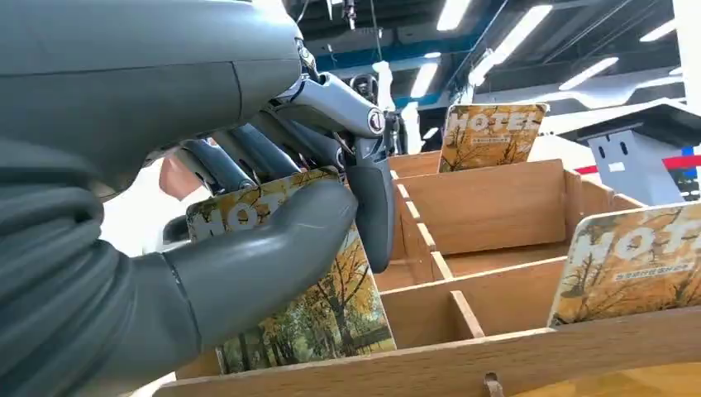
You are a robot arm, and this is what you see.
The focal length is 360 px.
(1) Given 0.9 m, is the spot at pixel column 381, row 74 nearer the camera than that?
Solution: no
